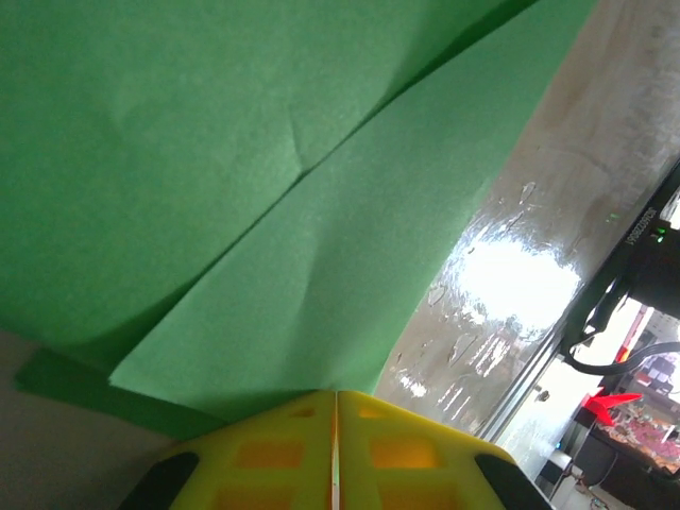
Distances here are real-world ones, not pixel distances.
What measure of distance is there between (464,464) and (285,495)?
0.087ft

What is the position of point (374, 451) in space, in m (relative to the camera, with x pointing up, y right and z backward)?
(-0.033, 0.007, -0.071)

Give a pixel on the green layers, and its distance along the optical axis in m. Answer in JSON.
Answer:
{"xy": [319, 265], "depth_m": 0.071}

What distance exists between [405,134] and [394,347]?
6.2 centimetres

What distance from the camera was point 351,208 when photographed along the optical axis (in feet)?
0.23

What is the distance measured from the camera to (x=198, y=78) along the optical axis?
0.05 metres

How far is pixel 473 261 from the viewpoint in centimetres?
12.5

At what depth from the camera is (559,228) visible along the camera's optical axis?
0.577 ft

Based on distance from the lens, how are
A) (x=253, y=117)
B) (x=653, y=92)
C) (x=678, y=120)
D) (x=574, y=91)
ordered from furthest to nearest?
(x=678, y=120) → (x=653, y=92) → (x=574, y=91) → (x=253, y=117)

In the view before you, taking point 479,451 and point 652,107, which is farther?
point 652,107

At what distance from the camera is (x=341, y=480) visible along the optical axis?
0.06 metres

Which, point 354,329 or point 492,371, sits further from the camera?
point 492,371

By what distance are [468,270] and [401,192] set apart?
59mm

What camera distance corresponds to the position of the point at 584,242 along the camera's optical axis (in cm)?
22.0

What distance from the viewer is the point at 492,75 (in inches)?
3.01

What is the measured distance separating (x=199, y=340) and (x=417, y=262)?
49mm

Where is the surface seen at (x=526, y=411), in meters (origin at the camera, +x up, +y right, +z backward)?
(-0.118, 0.149, -0.320)

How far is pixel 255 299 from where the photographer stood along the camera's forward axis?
0.213 ft
